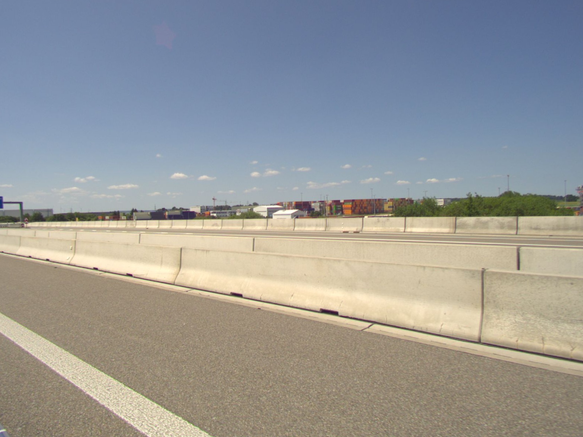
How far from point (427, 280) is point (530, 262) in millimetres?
2485

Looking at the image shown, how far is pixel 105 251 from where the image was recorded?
10.3 meters

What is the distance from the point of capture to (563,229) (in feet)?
72.1

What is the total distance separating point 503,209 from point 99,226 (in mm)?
73810

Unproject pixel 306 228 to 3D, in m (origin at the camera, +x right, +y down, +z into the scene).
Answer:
(1.24, 0.91, 34.01)

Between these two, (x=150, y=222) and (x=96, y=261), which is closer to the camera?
(x=96, y=261)

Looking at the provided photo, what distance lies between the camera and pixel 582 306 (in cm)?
397

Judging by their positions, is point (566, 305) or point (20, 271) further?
point (20, 271)

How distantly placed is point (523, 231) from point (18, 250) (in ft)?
87.8

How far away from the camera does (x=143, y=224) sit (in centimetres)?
5369

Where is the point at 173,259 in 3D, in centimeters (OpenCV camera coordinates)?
(-270, 90, 828)

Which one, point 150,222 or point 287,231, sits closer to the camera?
point 287,231

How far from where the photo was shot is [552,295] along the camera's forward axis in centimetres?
414

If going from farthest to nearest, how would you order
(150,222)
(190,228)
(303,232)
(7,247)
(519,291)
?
(150,222) > (190,228) > (303,232) > (7,247) > (519,291)

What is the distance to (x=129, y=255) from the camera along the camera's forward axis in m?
9.46

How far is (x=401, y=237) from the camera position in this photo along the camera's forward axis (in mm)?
24946

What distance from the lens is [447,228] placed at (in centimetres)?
2627

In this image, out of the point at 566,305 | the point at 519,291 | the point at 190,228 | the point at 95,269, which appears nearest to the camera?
the point at 566,305

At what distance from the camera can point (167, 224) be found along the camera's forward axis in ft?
161

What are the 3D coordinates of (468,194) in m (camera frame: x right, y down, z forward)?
(32.57, -4.34, 71.42)

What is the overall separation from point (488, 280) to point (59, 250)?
1322 centimetres

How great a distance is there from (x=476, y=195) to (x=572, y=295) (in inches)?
3182

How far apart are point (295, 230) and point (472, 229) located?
14847 millimetres
